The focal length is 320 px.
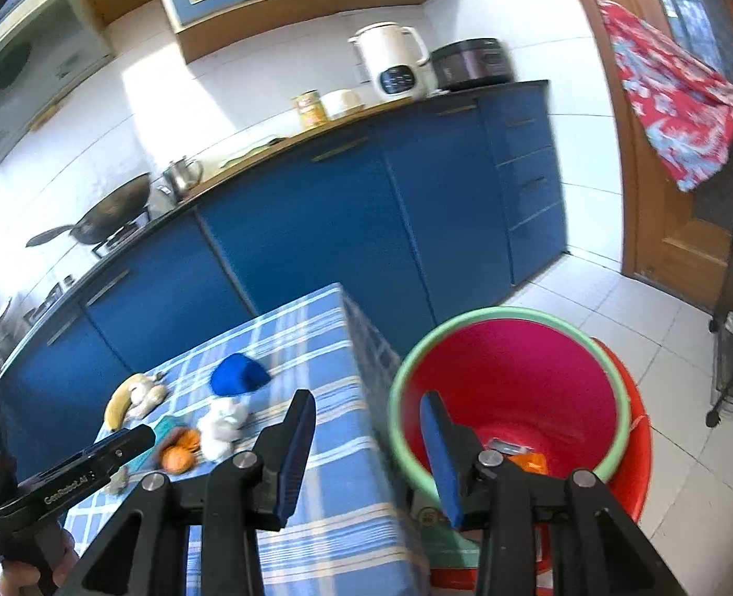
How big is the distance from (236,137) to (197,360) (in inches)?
35.78

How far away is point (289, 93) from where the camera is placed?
3.411ft

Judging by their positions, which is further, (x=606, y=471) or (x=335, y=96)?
(x=335, y=96)

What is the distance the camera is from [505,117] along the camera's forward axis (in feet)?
2.878

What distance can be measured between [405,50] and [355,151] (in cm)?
44.2

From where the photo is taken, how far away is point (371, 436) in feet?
0.872

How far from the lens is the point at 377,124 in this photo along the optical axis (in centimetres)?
73.0

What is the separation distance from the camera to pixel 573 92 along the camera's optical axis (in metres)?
0.800

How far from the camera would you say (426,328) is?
1.030 m

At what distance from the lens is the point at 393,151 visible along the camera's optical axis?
0.774 m

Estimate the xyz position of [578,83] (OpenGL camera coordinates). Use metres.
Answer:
(0.745, 0.781, -0.755)

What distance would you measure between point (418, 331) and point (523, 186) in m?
0.652

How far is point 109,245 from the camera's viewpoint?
739 millimetres

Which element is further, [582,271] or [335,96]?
[582,271]

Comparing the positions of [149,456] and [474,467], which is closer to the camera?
[474,467]

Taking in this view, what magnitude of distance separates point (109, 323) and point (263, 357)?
1.718ft

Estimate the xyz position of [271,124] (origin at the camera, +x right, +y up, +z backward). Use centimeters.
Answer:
(-36.5, 67.0, -106.2)

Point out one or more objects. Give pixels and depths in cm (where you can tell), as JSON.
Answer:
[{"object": "tissue", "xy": [221, 425], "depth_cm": 29.6}, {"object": "red patterned cloth", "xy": [680, 102]}]
